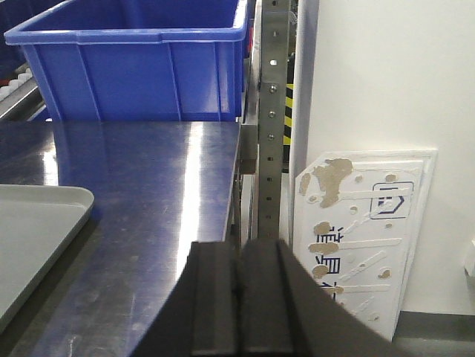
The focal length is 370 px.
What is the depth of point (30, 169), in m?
0.456
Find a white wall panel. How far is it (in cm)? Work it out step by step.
Position in the image: (367, 223)
Edge pixels: (294, 218), (414, 245)
Size in pixels = sqrt((414 - 294)^2 + (245 - 218)^2) = 123 px
True size: about 31.3 cm
Distance = focal length * true size / size in pixels = 370 * 31.3 / 123 = 94.2 cm
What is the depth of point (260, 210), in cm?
80.0
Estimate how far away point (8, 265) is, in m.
0.305
